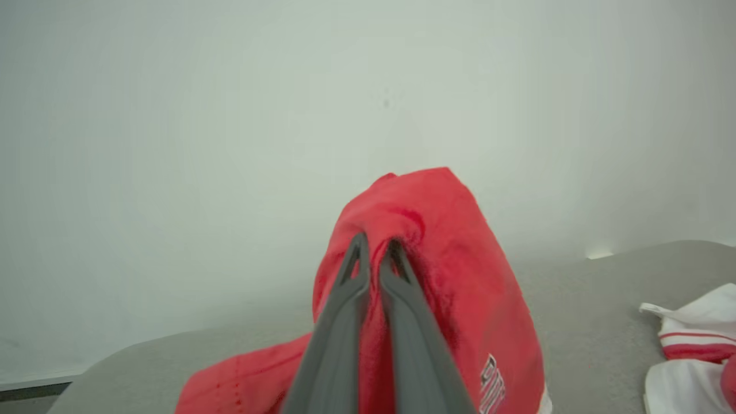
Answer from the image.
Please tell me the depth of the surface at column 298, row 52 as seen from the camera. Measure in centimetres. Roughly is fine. 46
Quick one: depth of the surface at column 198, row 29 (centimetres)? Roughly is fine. 42
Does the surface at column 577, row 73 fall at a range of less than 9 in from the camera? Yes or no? No
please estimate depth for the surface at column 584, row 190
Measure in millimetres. 643
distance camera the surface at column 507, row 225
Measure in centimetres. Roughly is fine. 65
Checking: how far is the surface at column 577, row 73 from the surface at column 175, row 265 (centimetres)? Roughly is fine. 90
